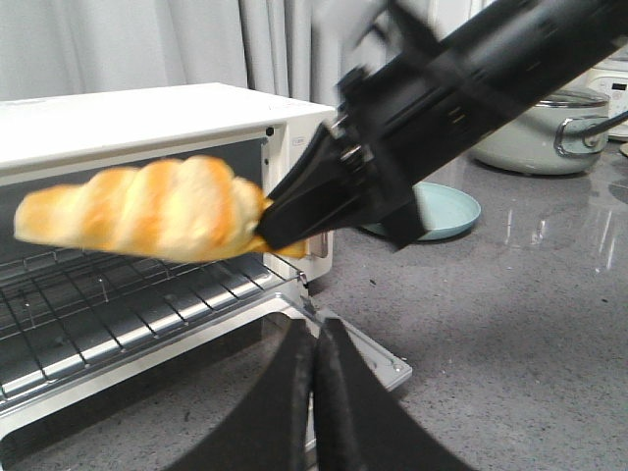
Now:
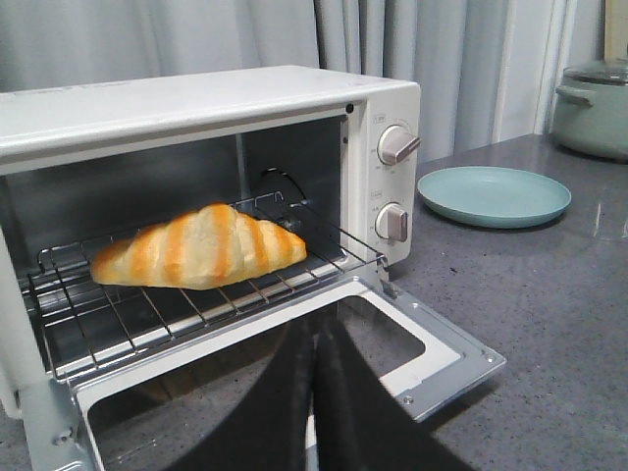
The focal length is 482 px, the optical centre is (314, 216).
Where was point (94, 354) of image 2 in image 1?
[3, 386]
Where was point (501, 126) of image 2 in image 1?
hidden
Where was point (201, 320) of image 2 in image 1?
[117, 345]
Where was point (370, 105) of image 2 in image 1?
[289, 128]
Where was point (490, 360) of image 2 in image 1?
[397, 370]
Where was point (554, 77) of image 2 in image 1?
hidden
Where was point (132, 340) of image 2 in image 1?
[44, 369]
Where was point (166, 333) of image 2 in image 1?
[80, 360]
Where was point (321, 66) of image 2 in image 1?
[248, 82]
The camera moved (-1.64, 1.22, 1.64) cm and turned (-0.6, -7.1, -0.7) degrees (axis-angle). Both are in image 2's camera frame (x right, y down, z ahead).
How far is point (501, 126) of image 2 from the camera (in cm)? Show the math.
Match in image 1: hidden, so can't triangulate
Estimated depth ≈ 93.9 cm
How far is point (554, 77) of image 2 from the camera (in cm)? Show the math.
Match in image 1: hidden, so can't triangulate
Estimated depth ≈ 94.4 cm
